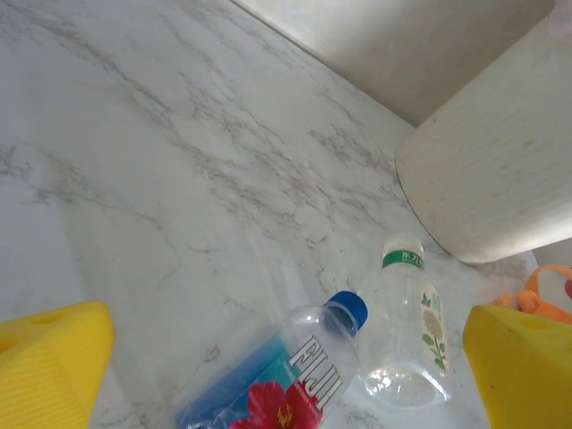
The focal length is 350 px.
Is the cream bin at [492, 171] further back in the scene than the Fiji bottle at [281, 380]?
Yes.
